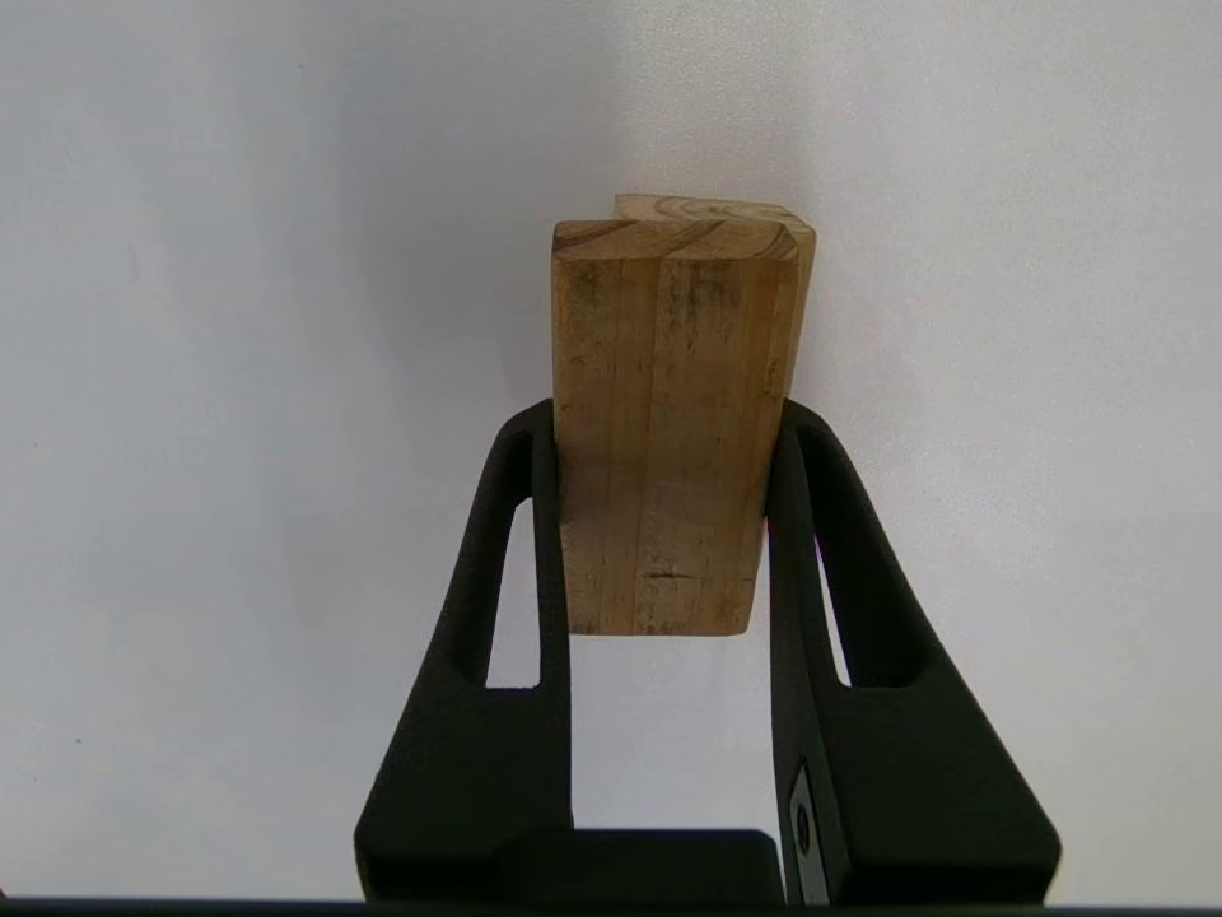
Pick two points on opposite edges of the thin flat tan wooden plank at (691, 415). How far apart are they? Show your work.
Real size ≈ 3.5 cm
Opposite edges: (554, 415), (780, 415)
Size in the image = 780 - 554 = 226 px
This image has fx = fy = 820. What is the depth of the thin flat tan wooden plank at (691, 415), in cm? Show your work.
Distance from the camera = focal length * real size / size in the image = 820 * 3.5 / 226 = 12.7 cm
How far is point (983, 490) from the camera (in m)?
0.202
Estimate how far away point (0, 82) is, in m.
0.161
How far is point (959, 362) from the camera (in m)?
0.188
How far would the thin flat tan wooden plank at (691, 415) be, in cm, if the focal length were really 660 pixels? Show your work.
Distance from the camera = focal length * real size / size in the image = 660 * 3.5 / 226 = 10.2 cm
